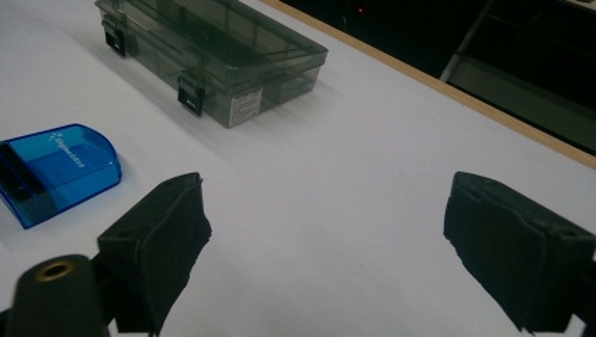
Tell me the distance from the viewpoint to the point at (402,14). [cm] about 150 cm
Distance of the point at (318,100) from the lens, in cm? about 33 cm
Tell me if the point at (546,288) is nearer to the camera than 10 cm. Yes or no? yes
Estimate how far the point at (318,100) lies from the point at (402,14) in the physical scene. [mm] about 1451 mm
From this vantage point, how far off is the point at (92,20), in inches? about 13 in
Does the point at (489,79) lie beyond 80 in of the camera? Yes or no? no
